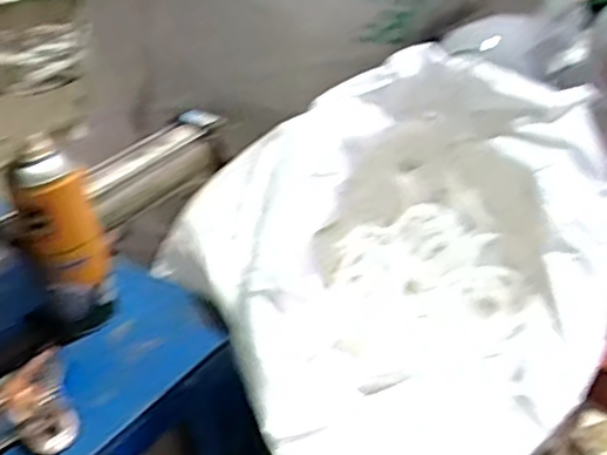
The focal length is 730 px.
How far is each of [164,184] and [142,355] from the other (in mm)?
238

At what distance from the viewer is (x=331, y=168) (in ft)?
2.209

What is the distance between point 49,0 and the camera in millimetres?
2586

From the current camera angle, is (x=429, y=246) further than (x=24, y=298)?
Yes

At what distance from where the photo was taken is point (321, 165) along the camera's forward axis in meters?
0.665

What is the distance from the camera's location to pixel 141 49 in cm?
101.1

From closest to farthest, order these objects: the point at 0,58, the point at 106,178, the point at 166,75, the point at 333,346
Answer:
the point at 333,346, the point at 106,178, the point at 166,75, the point at 0,58

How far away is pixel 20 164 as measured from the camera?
577mm

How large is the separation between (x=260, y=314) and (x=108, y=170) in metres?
0.297

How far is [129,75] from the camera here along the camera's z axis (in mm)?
1042

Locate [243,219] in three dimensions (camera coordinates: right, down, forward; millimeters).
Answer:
(-54, -7, 647)

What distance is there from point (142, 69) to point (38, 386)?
1.856ft

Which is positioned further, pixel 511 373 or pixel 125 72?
pixel 125 72

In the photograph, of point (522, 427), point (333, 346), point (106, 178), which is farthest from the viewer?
point (106, 178)

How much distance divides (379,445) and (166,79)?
630 mm

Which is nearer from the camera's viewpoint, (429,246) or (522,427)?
(522,427)

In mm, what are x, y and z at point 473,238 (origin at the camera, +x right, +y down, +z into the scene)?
(168, 11, 727)

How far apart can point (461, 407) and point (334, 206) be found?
21.2cm

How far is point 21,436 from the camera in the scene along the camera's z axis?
53.8 centimetres

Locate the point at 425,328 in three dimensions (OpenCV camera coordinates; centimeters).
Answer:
(11.2, 9.2, 67.2)

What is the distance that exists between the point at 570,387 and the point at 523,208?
16.7cm

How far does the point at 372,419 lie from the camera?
0.586m

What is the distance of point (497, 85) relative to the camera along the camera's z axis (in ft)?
2.207
